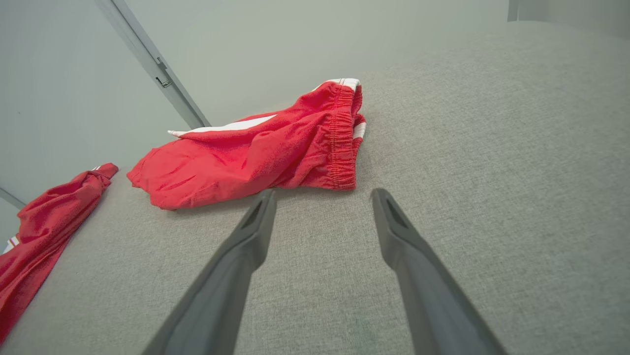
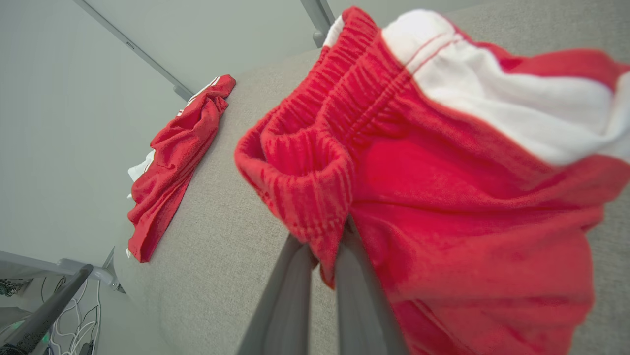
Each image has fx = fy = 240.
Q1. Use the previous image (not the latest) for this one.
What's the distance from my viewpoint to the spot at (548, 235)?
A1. About 14.2 centimeters.

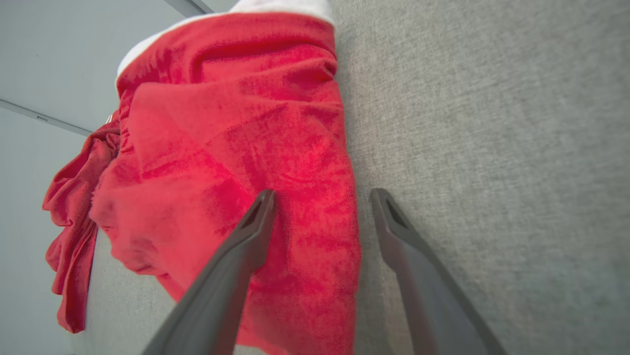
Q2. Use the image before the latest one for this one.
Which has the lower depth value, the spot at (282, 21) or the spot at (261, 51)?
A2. The spot at (282, 21).

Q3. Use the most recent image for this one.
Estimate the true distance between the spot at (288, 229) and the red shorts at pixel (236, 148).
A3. About 4.2 centimeters.

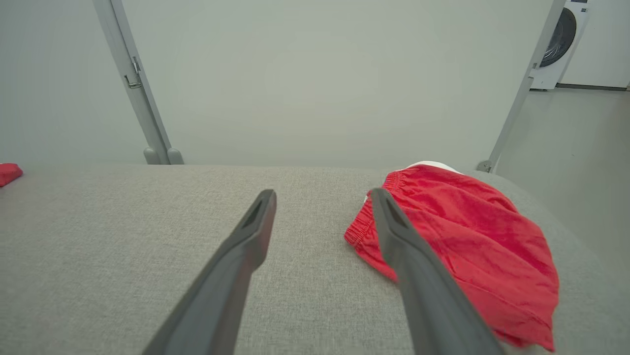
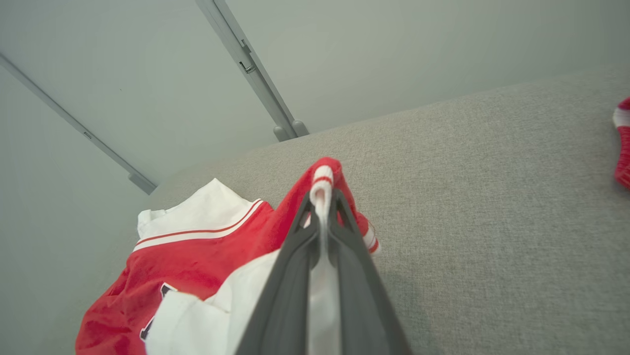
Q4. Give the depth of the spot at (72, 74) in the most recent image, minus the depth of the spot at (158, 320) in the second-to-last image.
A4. 57.5 centimeters.

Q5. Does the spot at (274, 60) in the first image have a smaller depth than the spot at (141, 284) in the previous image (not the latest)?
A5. No.

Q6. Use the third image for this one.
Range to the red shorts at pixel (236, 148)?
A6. About 10.6 centimeters.

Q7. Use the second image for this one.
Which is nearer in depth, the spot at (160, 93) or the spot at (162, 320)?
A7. The spot at (162, 320).

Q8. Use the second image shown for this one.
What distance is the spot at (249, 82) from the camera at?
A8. About 43.2 centimeters.

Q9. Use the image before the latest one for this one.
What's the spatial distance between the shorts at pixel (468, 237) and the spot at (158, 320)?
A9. About 26.3 centimeters.

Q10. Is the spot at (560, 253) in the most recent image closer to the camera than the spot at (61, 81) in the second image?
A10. Yes.

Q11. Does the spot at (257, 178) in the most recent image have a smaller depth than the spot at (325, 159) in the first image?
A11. No.

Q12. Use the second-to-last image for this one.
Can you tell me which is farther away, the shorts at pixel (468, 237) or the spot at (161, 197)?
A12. The spot at (161, 197).

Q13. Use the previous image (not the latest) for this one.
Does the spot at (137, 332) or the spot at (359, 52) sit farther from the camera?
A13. The spot at (359, 52).

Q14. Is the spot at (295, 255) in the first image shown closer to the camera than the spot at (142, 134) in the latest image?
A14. Yes.

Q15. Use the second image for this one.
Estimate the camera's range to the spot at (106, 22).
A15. About 90.3 centimeters.

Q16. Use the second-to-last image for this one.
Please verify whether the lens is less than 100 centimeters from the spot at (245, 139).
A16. Yes.

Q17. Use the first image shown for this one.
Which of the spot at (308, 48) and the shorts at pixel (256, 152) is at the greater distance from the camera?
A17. The spot at (308, 48).

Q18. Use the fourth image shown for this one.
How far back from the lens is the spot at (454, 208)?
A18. About 24.6 centimeters.

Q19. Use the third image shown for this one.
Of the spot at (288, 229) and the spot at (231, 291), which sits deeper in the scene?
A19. The spot at (288, 229).

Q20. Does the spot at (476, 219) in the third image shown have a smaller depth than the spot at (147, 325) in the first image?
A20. Yes.

